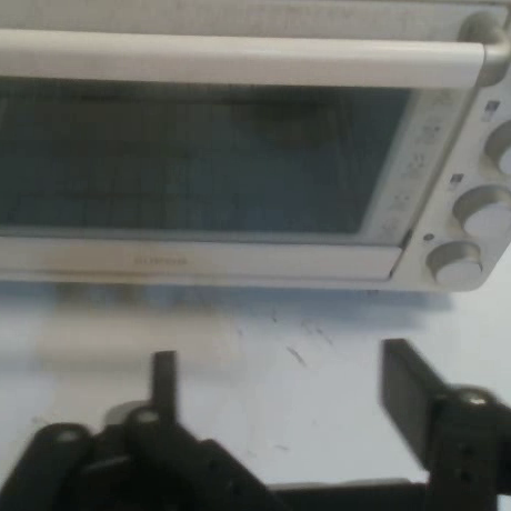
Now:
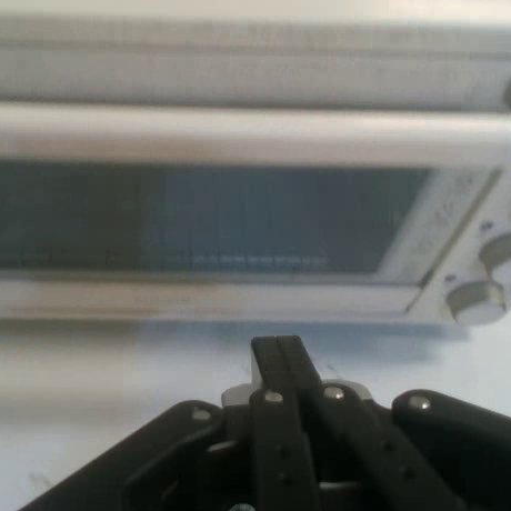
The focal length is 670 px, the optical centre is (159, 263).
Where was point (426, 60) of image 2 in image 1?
[386, 2]
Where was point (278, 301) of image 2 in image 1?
[269, 264]
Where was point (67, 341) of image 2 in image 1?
[71, 305]
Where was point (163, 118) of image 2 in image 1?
[155, 41]
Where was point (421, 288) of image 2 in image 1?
[402, 249]
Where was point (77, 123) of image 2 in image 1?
[79, 44]
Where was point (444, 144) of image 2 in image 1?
[401, 66]
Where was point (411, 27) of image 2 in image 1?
out of view
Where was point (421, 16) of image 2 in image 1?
out of view
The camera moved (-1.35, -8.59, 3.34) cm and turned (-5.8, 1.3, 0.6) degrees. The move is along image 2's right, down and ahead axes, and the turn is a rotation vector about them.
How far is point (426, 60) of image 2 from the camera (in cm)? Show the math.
In image 1: (386, 2)
Lens distortion: small
Without the rotation = (386, 2) rotated by (5.8, -1.3, -0.6) degrees = (376, -80)
Parallax in y = -80 - 60 = -140 px
Pixels from centre = -80 - 263 = -343 px
Depth = (focal length * move down - pixels from centre * move ahead) / parallax = (670 * (-8.59) - (-343) * 3.34) / (-140) = (-5755.3 - (-1145.62)) / (-140) = -4609.68 / (-140) = 32.9 cm
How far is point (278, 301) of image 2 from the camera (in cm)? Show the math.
In image 1: (269, 264)
Lens distortion: small
Without the rotation = (269, 264) rotated by (5.8, -1.3, -0.6) degrees = (254, 195)
Parallax in y = 195 - 301 = -106 px
Pixels from centre = 195 - 263 = -68 px
Depth = (focal length * move down - pixels from centre * move ahead) / parallax = (670 * (-8.59) - (-68) * 3.34) / (-106) = (-5755.3 - (-227.12)) / (-106) = -5528.18 / (-106) = 52.2 cm
